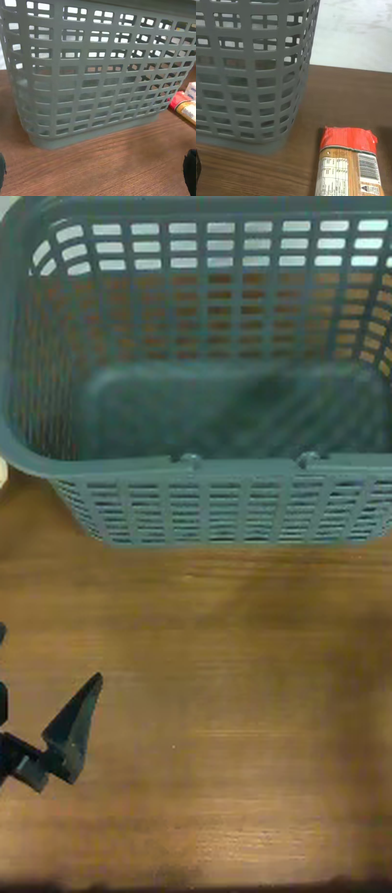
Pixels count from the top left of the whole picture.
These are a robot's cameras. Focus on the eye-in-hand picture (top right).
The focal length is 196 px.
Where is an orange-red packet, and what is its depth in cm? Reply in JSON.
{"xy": [350, 159], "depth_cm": 27.2}
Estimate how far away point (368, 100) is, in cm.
46.1
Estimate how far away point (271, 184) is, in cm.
27.0
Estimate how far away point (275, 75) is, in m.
0.23
